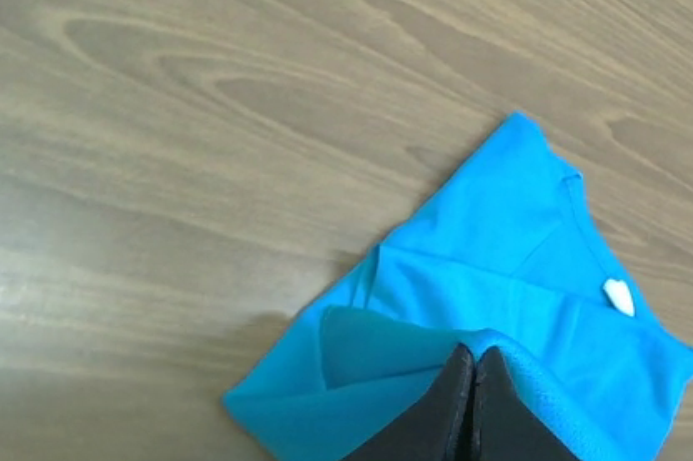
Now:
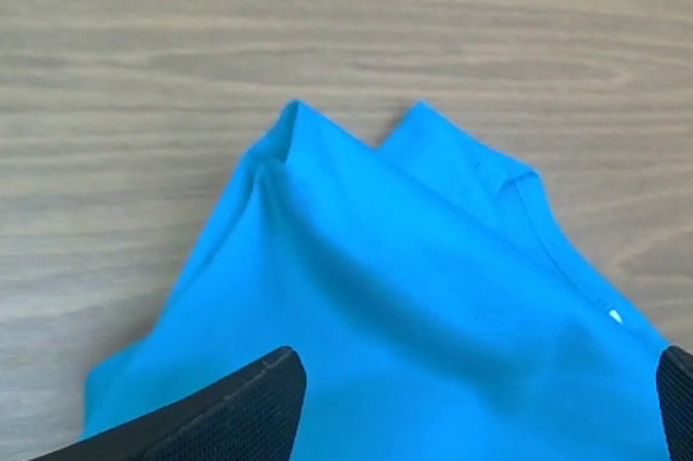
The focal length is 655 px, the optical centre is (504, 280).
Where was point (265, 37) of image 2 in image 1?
out of view
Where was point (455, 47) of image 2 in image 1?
[654, 10]
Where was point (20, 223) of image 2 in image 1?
out of view
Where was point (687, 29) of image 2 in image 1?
out of view
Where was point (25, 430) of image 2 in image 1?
[431, 78]
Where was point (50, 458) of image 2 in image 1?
on the gripper
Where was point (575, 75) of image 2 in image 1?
out of view
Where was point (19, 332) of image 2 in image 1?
[442, 29]
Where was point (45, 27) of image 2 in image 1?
out of view
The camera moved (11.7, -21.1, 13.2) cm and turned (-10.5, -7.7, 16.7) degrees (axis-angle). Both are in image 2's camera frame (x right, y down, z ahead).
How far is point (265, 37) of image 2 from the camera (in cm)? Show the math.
Same point in image 1: out of view, so can't triangulate
Depth by eye ≈ 24.9 cm
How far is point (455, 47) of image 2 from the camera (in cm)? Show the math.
Same point in image 1: (654, 10)
Lens distortion: small
With the camera's turn undone = (654, 10) rotated by (10.5, 7.7, -16.7) degrees = (654, -207)
Shift in y = -207 − 47 = -254 px
Pixels from centre = -207 − 280 = -487 px
Depth = (focal length × move down − pixels from centre × move ahead) ÷ shift = (655 × (-21.1) − (-487) × 13.2) ÷ (-254) = (-13820.5 − (-6428.4)) ÷ (-254) = -7392.1 ÷ (-254) = 29.1 cm
